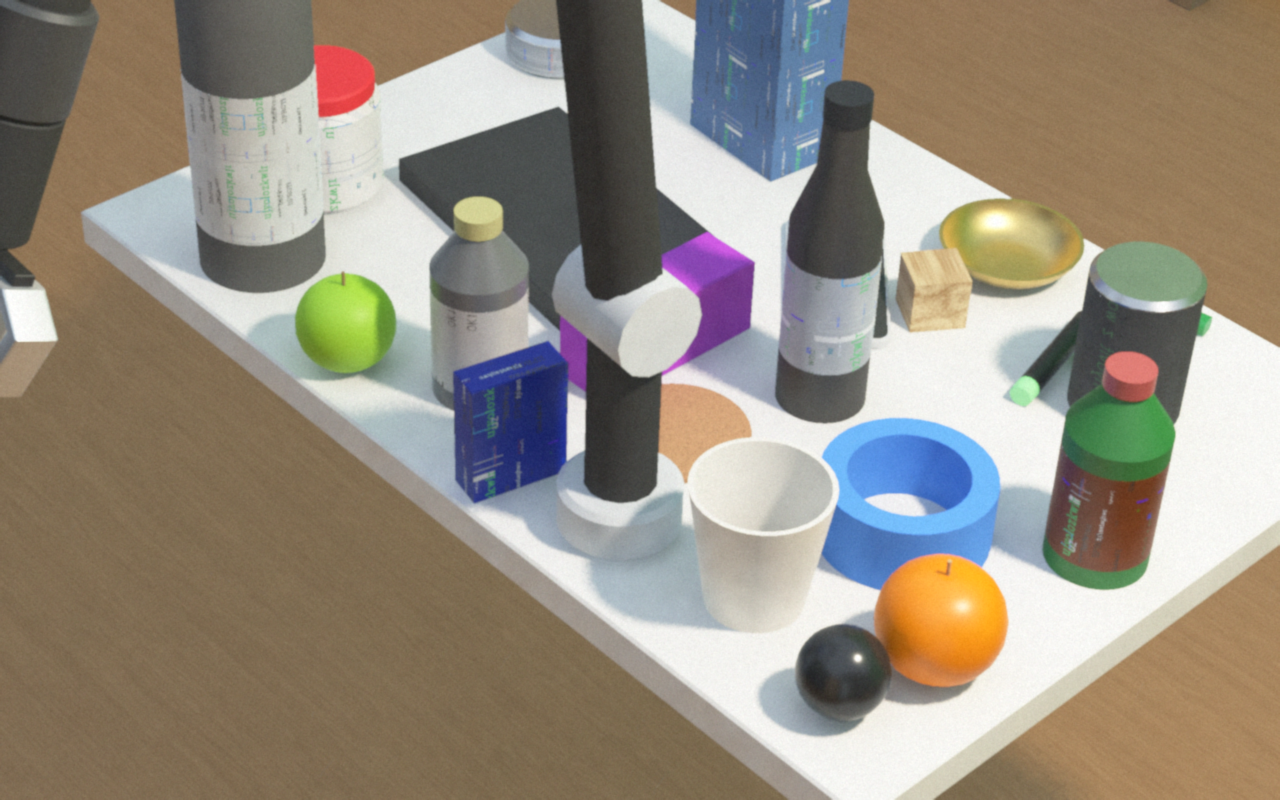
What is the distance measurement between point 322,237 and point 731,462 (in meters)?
0.406

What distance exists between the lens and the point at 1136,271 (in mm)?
1556

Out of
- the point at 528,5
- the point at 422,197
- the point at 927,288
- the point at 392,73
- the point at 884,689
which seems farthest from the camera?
the point at 392,73

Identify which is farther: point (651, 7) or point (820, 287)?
point (651, 7)

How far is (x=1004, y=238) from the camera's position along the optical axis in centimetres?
176.7

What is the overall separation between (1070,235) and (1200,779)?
69.5 cm

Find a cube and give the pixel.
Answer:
[933, 290]

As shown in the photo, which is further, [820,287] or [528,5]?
[528,5]

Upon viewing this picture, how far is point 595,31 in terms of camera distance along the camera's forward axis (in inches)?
49.78

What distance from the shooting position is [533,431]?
4.987 ft

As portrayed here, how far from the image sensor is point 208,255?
1693 millimetres

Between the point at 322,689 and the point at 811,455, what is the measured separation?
37.83 inches

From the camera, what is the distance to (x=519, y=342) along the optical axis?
157.9cm

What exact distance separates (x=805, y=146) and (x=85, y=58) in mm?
832

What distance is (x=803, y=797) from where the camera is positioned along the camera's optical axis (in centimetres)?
137.1

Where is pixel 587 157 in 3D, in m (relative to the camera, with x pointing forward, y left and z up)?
(1.324, 0.028, 0.130)

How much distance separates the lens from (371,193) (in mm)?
1779

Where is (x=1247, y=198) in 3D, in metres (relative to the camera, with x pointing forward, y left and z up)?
(2.976, -0.732, 0.243)
